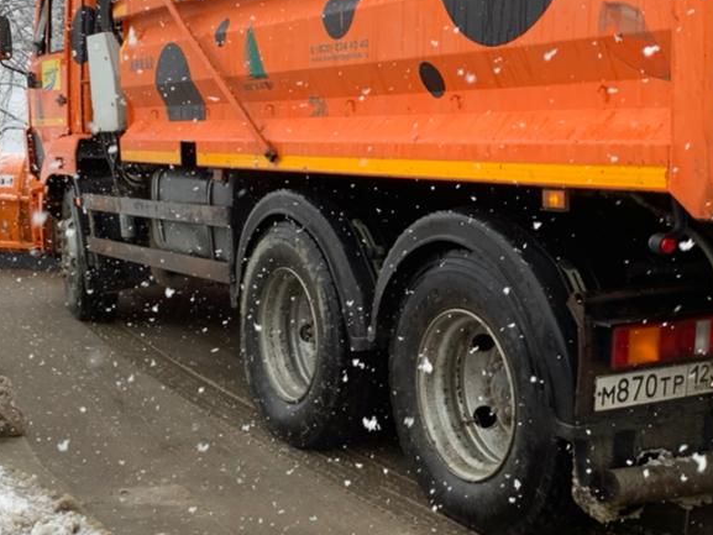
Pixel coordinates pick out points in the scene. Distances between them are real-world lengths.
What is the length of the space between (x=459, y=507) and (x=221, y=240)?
8.48ft

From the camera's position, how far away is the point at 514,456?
383 centimetres

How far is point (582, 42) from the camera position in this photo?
139 inches

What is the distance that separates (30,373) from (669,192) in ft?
15.2

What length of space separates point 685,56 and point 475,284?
3.72 ft

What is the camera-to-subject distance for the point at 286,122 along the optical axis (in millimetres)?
5291

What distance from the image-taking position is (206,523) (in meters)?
4.28

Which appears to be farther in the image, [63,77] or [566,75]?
[63,77]

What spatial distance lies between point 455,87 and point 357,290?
40.1 inches

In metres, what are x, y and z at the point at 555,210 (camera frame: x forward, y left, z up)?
(3.79, -0.67, 0.19)

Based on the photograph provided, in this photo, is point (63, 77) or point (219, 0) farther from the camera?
point (63, 77)

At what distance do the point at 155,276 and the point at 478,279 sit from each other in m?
4.27

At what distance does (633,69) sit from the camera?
3.39m

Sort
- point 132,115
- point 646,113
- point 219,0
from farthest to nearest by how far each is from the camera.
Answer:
1. point 132,115
2. point 219,0
3. point 646,113

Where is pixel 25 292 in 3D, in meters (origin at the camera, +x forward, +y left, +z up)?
(10.06, 2.94, -0.22)

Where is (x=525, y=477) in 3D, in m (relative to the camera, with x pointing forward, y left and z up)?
(3.80, -0.57, -0.71)

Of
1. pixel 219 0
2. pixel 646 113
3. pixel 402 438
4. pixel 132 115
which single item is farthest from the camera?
pixel 132 115

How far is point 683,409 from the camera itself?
369cm

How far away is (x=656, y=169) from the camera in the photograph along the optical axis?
3.22m

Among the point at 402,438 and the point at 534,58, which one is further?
the point at 402,438

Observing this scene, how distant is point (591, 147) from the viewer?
11.4 ft

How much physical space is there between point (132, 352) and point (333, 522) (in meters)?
3.44

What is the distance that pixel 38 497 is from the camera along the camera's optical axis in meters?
4.40
